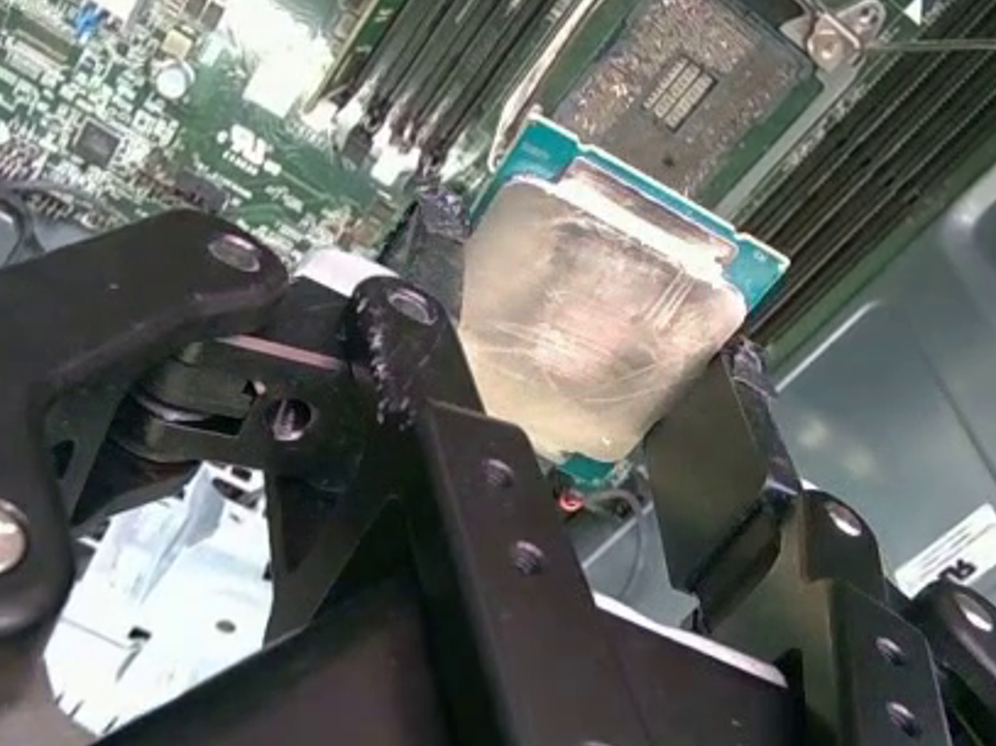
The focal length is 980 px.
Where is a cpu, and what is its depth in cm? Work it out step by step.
Position in the image: (603, 297)
Endpoints: (467, 239), (694, 375)
Apparent size = sqrt((694 - 467)**2 + (375 - 239)**2) = 265 px
Physical size ~ 4.1 cm
Distance = focal length * physical size / apparent size = 980 * 4.1 / 265 = 15.2 cm
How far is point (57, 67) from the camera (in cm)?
27.7
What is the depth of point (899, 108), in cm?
27.7
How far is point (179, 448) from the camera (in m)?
0.099
